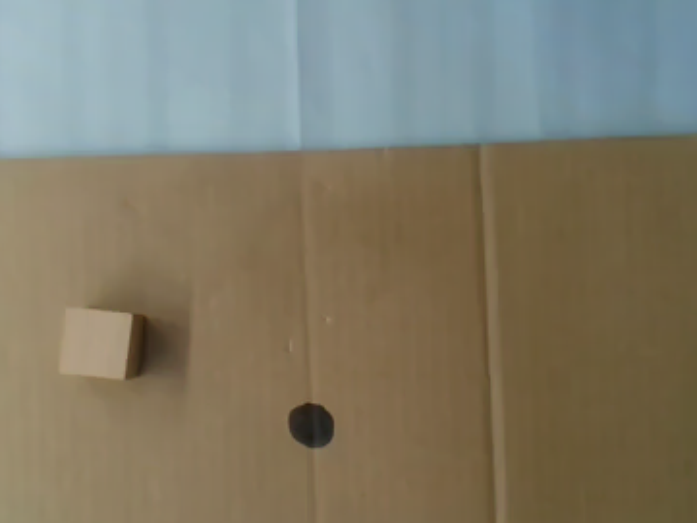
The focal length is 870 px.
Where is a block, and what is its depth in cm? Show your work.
Pixel: (103, 334)
Opposite edges: (62, 340), (141, 348)
Size in pixels = sqrt((141 - 62)^2 + (348 - 340)^2) = 79 px
Physical size ≈ 3.4 cm
Distance from the camera = focal length * physical size / size in pixels = 870 * 3.4 / 79 = 37.4 cm
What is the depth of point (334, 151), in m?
0.417
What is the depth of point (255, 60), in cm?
42.0
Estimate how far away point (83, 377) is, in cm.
41.3
